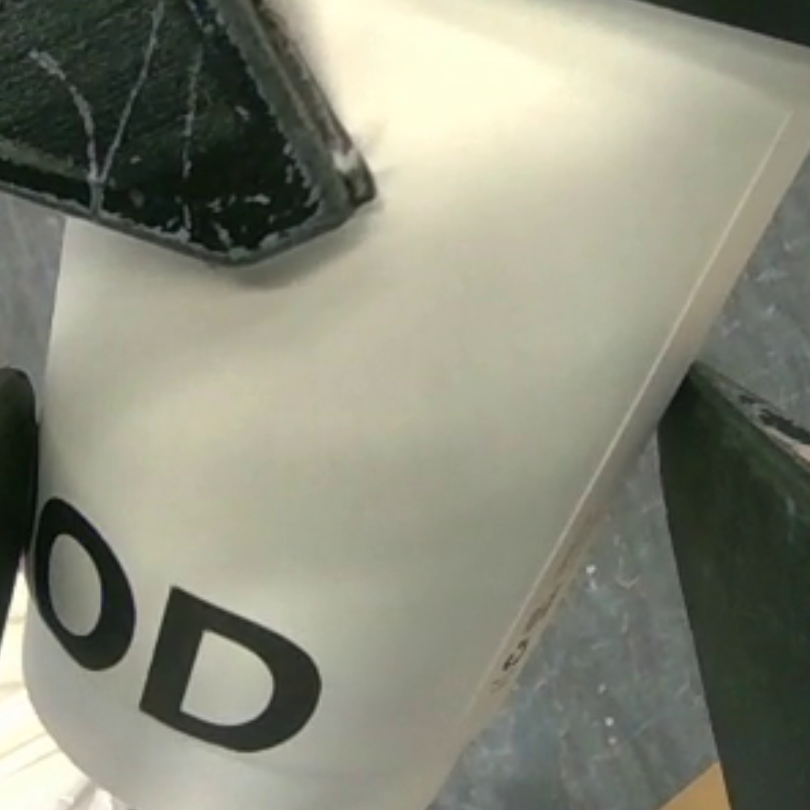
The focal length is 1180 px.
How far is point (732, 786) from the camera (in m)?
0.12
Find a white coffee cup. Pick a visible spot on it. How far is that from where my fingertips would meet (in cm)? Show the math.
Where the fingertips would meet: pixel (343, 388), depth ≈ 14.9 cm
White coffee cup: pixel (353, 415), depth ≈ 11.0 cm
Forward = object depth − fingertip depth = 11.0 − 14.9 = -3.9 cm
Right of the fingertips ≈ 0.1 cm
Down from the fingertips ≈ -0.2 cm
Straight-line distance = √(forward² + right² + down²) = √((-3.9)² + 0.1² + (-0.2)²) = 3.9 cm
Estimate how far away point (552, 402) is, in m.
0.11
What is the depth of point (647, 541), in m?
0.47
